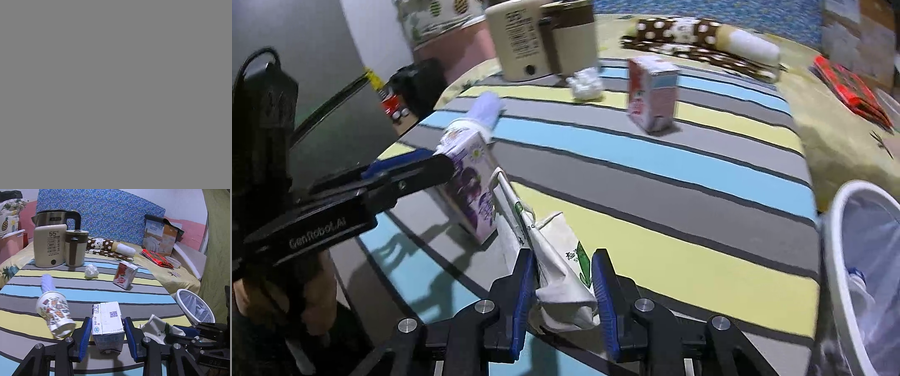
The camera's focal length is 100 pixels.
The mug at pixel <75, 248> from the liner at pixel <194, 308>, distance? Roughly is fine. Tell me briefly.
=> My estimate is 606mm.
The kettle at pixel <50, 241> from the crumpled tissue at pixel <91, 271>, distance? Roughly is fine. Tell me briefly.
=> My estimate is 184mm.
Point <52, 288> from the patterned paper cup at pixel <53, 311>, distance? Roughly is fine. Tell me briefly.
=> My estimate is 79mm.
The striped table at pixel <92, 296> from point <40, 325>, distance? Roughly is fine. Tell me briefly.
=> My estimate is 147mm.
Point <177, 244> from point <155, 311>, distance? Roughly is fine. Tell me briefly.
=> My estimate is 1467mm.
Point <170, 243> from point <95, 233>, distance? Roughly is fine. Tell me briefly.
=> My estimate is 1040mm.
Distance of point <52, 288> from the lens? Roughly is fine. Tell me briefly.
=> Its depth is about 204mm.
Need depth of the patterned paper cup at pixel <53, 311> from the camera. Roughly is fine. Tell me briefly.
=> About 144mm from the camera.
